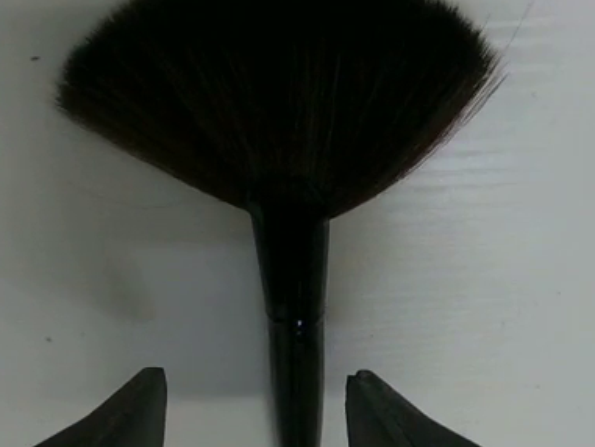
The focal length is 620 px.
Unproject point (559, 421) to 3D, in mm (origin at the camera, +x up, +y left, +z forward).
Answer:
(-60, -80, 185)

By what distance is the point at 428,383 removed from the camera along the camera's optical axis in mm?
174

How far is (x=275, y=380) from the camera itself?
0.537ft

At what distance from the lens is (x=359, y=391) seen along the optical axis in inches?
4.85

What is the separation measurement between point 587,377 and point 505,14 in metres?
0.11

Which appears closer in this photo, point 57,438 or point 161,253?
point 57,438

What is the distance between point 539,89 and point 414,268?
0.05 meters

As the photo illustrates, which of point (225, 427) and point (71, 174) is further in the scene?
point (225, 427)

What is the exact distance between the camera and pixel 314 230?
0.13 metres

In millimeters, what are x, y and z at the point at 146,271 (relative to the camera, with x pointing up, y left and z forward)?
(-12, 37, 148)

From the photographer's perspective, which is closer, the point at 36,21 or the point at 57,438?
the point at 57,438

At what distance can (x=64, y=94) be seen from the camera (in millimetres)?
124

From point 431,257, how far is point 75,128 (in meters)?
0.09

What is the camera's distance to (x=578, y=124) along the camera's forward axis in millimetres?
132

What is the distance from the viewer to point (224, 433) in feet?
0.60

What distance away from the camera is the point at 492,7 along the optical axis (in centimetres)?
11.9

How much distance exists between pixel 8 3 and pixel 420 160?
0.08 m

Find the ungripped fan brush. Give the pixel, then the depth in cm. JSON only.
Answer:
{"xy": [278, 78], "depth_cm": 11.5}
